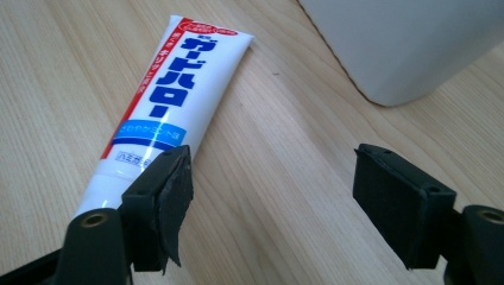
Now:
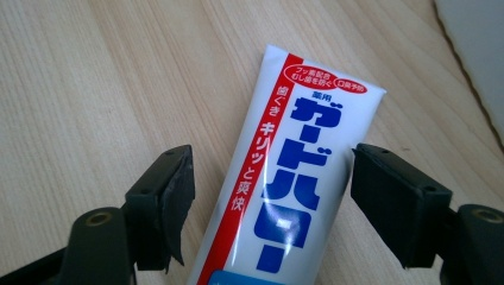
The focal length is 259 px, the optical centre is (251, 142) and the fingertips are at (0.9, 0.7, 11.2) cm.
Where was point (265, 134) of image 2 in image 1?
[162, 55]
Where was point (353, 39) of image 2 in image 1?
[236, 12]
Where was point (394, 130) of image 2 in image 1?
[267, 63]
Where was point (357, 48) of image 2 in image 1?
[239, 17]
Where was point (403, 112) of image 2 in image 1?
[273, 52]
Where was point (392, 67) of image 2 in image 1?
[265, 26]
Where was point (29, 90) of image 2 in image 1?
out of view
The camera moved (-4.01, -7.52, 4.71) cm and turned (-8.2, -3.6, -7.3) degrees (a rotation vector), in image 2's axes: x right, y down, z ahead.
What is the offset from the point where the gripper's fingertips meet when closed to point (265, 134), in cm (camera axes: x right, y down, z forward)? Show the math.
In image 1: (162, 55)
Lens distortion: small
Without the rotation = (162, 55) rotated by (8.2, 3.6, 7.3) degrees = (189, 3)
Disparity in y = 3 − 134 = -131 px
Pixels from centre = 3 − 142 = -139 px
Depth = (focal length × move down − pixels from centre × move ahead) / disparity = (259 × (-7.52) − (-139) × 4.71) / (-131) = (-1947.68 − (-654.69)) / (-131) = -1292.99 / (-131) = 9.9 cm
Right of the camera = (x − centre x) × depth / focal length = (265 − 251) × 9.9 / 259 = 0.5 cm
Down from the camera = (y − centre y) × depth / focal length = (134 − 142) × 9.9 / 259 = -0.3 cm
Offset = (right, down, depth) − fingertips = (0.5, -0.3, 9.9) − (0.9, 0.7, 11.2) = (-0.4, -1.0, -1.3) cm
Between the fingers? maybe
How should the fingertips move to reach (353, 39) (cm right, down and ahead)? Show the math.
In image 1: (236, 12)
Lens distortion: small
Without the rotation = (236, 12) rotated by (8.2, 3.6, 7.3) degrees = (272, -38)
Disparity in x = 272 − 353 = -81 px
Pixels from centre = 272 − 251 = 21 px
Depth = (focal length × move right − pixels from centre × move ahead) / disparity = (259 × (-4.01) − 21 × 4.71) / (-81) = (-1038.59 − 98.91) / (-81) = -1137.5 / (-81) = 14.0 cm
Right of the camera = (x − centre x) × depth / focal length = (353 − 251) × 14.0 / 259 = 5.5 cm
Down from the camera = (y − centre y) × depth / focal length = (39 − 142) × 14.0 / 259 = -5.6 cm
Offset = (right, down, depth) − fingertips = (5.5, -5.6, 14.0) − (0.9, 0.7, 11.2) = (4.6, -6.3, 2.8) cm
Between the fingers? no
